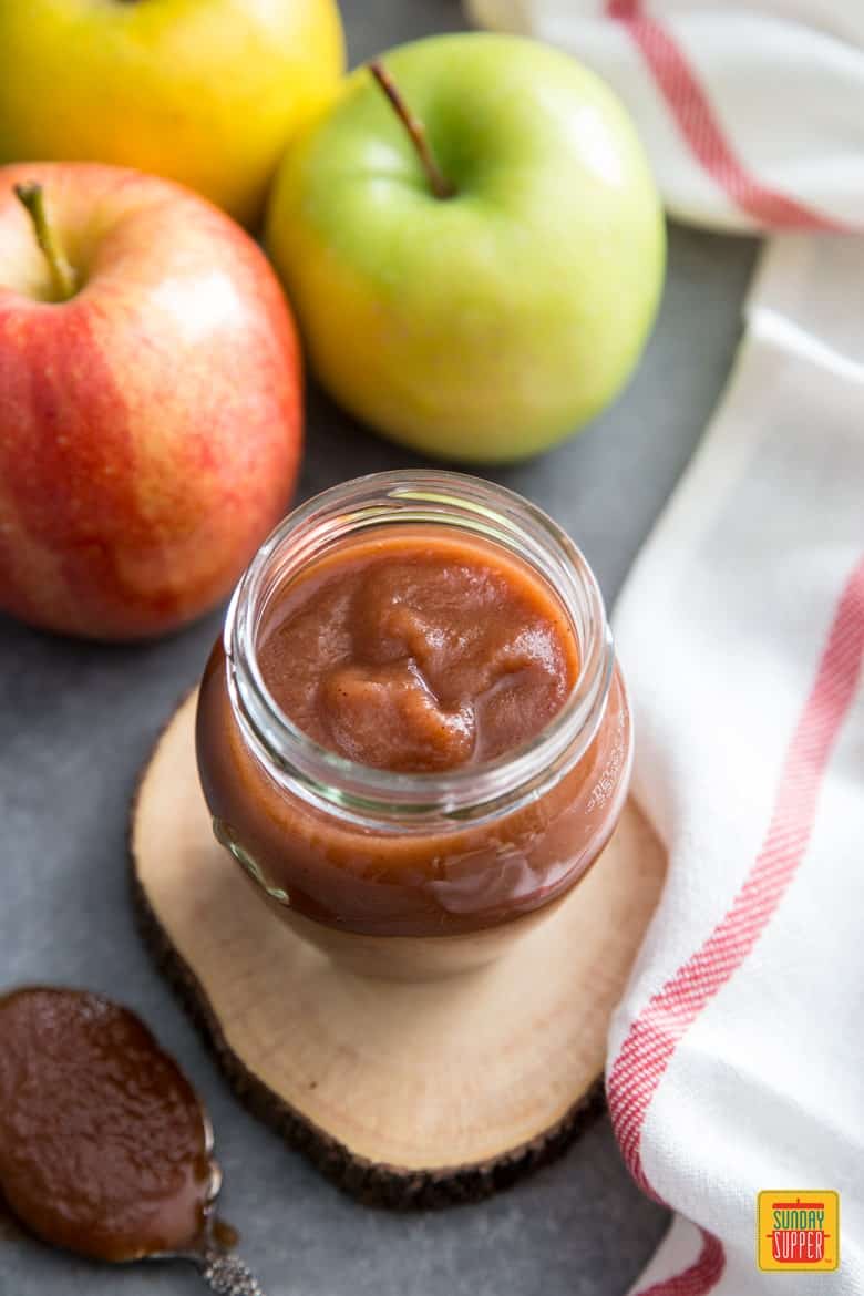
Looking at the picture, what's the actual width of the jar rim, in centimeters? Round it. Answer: 6cm
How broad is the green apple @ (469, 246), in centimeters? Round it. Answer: 8cm
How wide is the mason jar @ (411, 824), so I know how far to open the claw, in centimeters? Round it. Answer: 9cm
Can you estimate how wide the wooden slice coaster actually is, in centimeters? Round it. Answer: 9cm
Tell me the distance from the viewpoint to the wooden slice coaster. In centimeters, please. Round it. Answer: 41cm
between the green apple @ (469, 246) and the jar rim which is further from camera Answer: The green apple
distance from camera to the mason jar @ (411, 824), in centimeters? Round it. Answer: 36cm
